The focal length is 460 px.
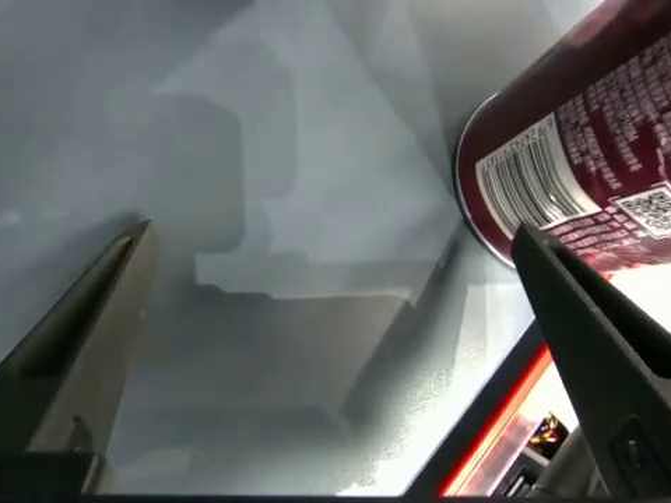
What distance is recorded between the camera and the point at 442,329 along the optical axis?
0.145 metres

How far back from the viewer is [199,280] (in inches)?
5.10

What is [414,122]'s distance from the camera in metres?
0.152

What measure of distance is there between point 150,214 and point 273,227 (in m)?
0.036

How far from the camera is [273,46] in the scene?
147 mm

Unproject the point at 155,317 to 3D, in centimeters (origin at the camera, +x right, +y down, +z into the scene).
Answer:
(-5.1, 1.9, 12.6)

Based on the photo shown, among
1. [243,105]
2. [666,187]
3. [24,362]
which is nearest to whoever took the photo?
[24,362]

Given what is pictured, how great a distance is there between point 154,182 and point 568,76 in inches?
4.36

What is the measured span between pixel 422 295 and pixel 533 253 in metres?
0.037

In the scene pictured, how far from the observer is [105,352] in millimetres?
87

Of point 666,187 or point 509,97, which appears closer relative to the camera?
point 666,187

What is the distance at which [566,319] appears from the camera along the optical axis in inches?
4.07

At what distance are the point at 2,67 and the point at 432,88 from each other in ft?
0.434

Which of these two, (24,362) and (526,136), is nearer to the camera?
(24,362)

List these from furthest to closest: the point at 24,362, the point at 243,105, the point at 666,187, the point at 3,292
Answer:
the point at 243,105 → the point at 3,292 → the point at 666,187 → the point at 24,362

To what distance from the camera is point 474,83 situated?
160 millimetres

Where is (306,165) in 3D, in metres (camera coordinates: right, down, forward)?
(-0.009, -0.026, 0.142)

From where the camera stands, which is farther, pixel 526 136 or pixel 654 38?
pixel 526 136

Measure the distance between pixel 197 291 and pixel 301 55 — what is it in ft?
0.270

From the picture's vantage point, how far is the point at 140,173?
131mm

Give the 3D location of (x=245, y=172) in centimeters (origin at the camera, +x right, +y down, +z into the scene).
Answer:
(-2.8, -2.4, 13.8)

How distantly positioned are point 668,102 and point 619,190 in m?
0.021

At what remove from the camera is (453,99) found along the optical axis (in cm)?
15.7
